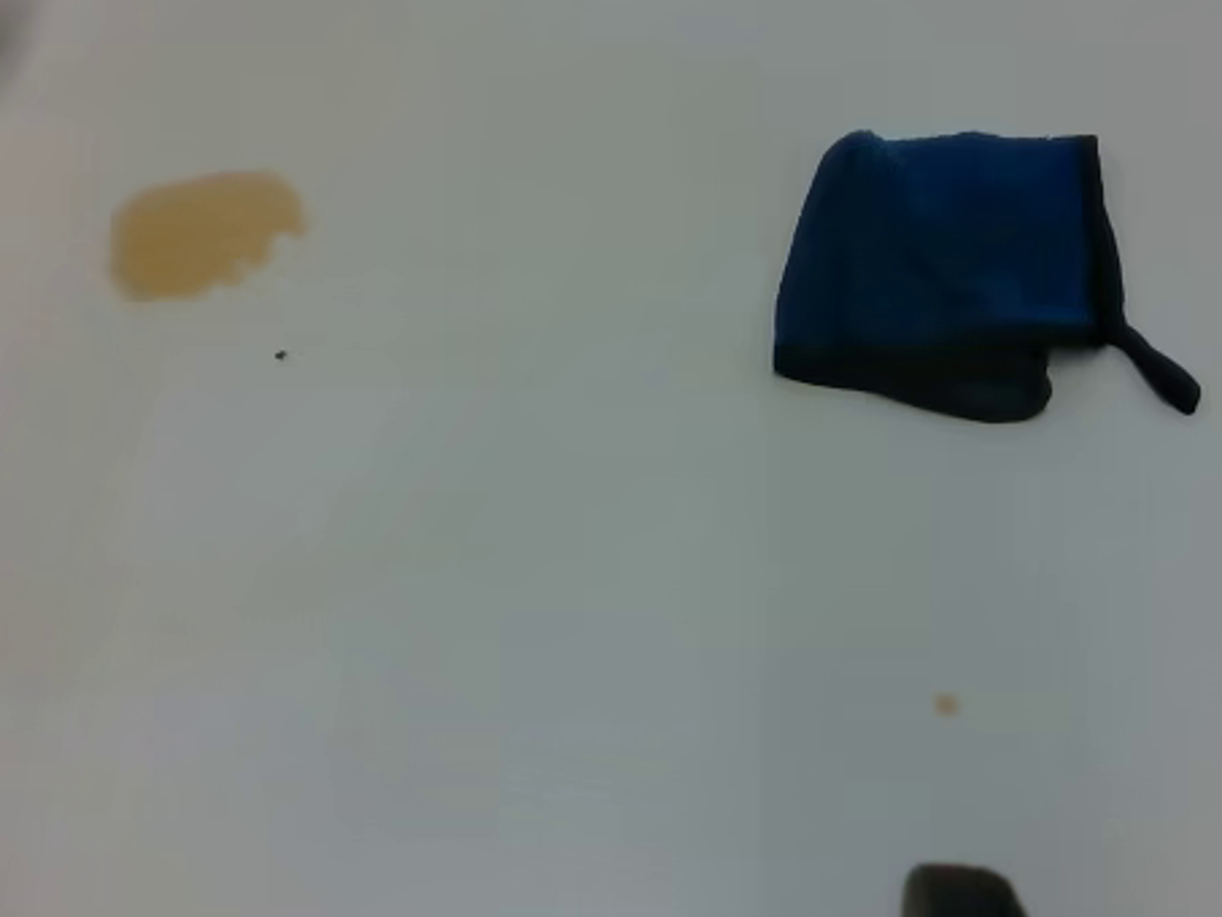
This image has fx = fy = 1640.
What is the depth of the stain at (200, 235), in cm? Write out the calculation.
Physical span ≈ 7.2 cm
Endpoints: (111, 255), (304, 214)
Apparent span = √((304 − 111)² + (255 − 214)²) = 197 px
Depth = focal length × physical span / apparent span = 1640 × 7.2 / 197 = 59.9 cm
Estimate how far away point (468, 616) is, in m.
0.532
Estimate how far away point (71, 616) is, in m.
0.532
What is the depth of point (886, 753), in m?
0.506
